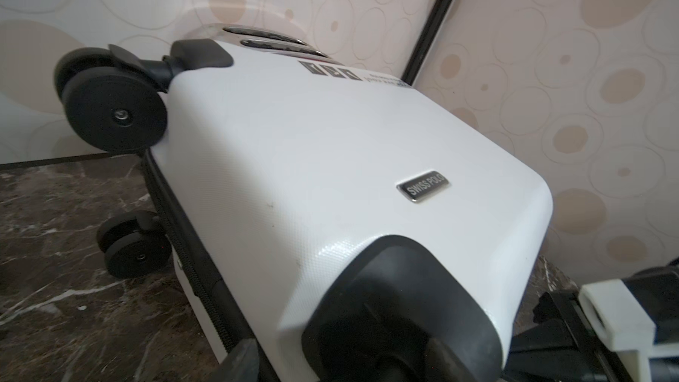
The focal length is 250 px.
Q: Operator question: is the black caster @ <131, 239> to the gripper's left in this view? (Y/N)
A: Y
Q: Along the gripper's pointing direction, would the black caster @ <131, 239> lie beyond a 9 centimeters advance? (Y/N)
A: Y
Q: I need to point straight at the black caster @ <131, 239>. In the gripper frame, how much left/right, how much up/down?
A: left by 19.9 centimeters, down by 4.5 centimeters
